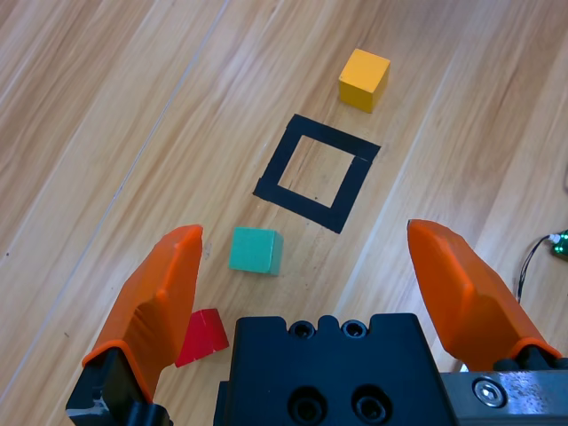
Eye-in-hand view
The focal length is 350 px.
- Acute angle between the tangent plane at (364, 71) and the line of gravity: 88°
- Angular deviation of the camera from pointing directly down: 17°
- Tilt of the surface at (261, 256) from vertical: 90°
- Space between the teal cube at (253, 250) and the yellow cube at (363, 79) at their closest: 156 mm
